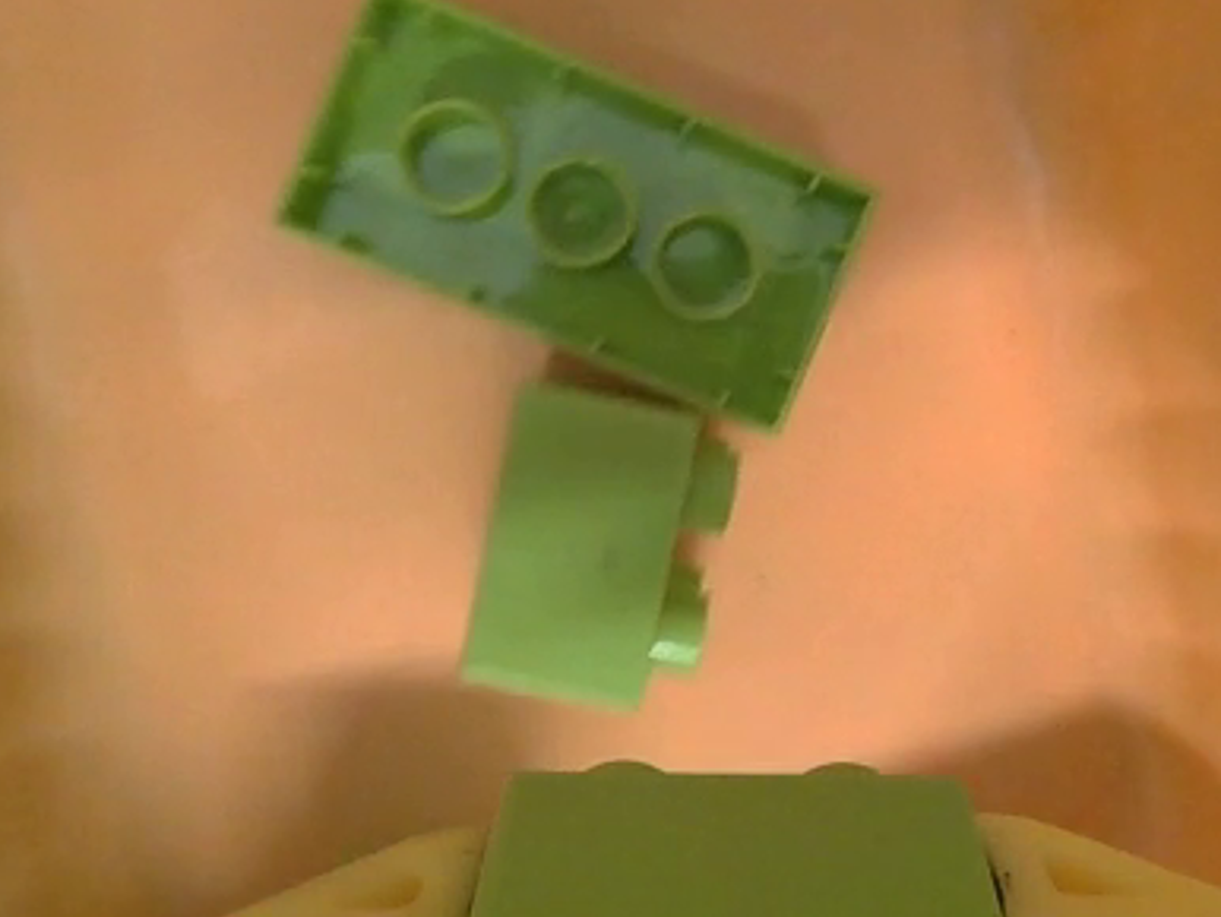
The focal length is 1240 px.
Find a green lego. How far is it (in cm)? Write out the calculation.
Pixel: (482, 166)
Edge pixels: (329, 97), (824, 317)
Span in pixels = sqrt((824 - 329)**2 + (317 - 97)**2) = 542 px
True span ~ 6.3 cm
Depth = focal length * true span / span in pixels = 1240 * 6.3 / 542 = 14.4 cm
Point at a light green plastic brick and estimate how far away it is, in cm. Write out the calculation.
Pixel: (586, 596)
Edge pixels: (573, 696), (634, 399)
Span in pixels = sqrt((634 - 573)**2 + (696 - 399)**2) = 303 px
True span ~ 3.1 cm
Depth = focal length * true span / span in pixels = 1240 * 3.1 / 303 = 12.7 cm
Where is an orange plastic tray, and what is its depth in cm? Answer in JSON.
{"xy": [1140, 523], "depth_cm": 15.6}
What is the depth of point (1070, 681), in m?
0.161
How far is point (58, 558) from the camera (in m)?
0.151
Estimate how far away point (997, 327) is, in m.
0.158
